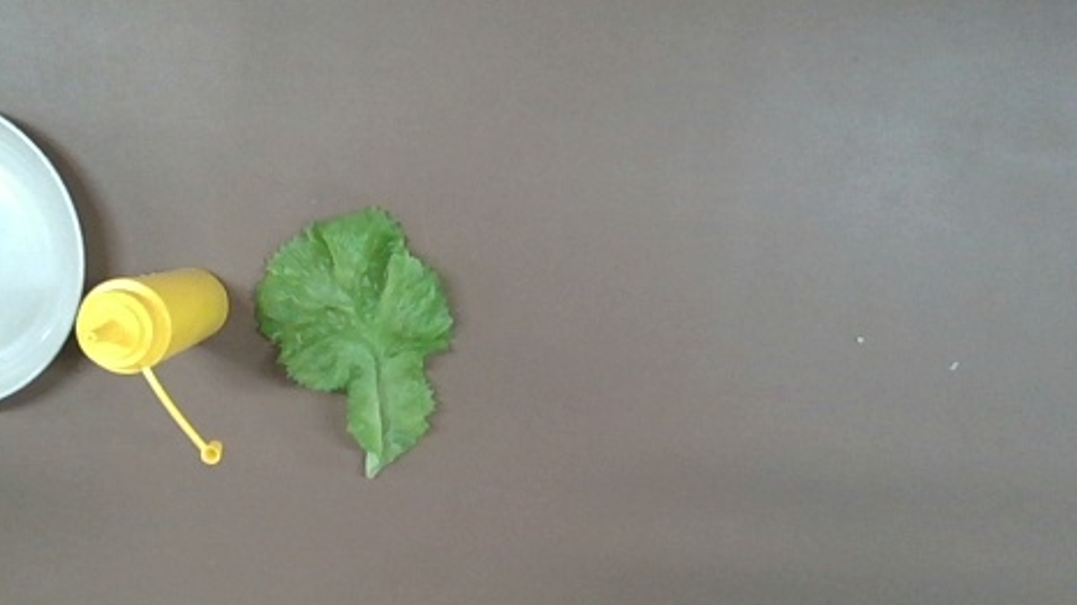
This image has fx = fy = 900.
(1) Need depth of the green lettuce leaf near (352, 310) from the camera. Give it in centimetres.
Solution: That's 56.6 cm.
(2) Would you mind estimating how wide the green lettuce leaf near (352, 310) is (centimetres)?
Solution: 11.0 cm wide.
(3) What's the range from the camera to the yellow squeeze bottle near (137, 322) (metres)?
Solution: About 0.431 m from the camera.
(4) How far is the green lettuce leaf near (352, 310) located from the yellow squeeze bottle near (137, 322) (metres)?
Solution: Approximately 0.166 m.
